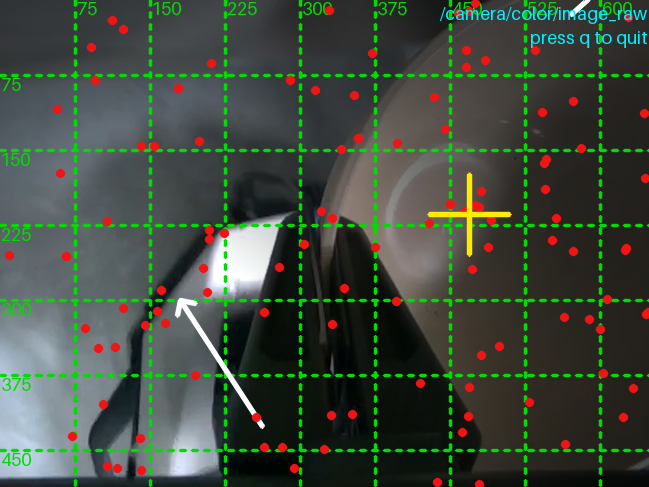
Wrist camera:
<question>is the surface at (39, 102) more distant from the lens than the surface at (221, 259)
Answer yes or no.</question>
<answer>Yes.</answer>
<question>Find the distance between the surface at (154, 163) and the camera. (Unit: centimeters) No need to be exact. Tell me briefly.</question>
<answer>62cm or so.</answer>
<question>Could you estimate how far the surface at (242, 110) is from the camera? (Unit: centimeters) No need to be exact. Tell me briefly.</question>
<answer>The camera is 66cm from the surface at (242, 110).</answer>
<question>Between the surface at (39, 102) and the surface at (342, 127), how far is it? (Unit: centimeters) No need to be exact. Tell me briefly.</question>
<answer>Around 45cm.</answer>
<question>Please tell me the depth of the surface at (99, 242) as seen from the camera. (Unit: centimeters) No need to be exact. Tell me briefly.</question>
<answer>61cm from the camera.</answer>
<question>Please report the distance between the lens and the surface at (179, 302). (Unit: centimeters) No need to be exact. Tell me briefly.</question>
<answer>The camera is 45cm from the surface at (179, 302).</answer>
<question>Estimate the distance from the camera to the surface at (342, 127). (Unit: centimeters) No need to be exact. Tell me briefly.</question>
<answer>Somewhere near 74cm.</answer>
